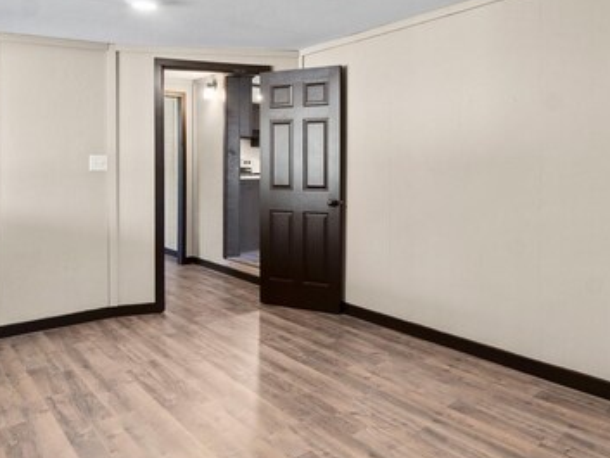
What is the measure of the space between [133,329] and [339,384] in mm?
2155

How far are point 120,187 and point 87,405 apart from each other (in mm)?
2275

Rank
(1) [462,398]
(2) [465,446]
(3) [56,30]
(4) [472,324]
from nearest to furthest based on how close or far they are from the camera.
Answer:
(2) [465,446], (1) [462,398], (4) [472,324], (3) [56,30]

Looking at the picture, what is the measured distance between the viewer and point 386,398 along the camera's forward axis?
10.2ft

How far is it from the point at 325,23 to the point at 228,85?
2.68 metres

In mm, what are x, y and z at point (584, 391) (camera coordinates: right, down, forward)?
(1637, 952, 2927)

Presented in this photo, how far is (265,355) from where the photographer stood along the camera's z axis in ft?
12.8

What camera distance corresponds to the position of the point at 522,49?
10.1 ft

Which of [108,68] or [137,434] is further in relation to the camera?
[108,68]

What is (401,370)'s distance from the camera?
137 inches

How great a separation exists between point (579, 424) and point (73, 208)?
4276 millimetres

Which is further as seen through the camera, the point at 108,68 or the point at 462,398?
the point at 108,68

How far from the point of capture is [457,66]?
3.54 m

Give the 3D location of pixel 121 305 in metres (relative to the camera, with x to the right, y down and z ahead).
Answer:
(-1.60, 0.66, 5.17)

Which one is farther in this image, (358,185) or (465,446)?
(358,185)

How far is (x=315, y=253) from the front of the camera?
4.91m

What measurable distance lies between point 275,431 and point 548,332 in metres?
1.70

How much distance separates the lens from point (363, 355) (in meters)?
3.79

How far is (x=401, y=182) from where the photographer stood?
414 cm

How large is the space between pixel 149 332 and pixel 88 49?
2.50 metres

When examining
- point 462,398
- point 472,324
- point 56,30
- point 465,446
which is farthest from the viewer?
point 56,30

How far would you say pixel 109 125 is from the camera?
4997 millimetres

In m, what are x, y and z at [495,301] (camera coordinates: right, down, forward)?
(1.29, 0.49, 3.43)
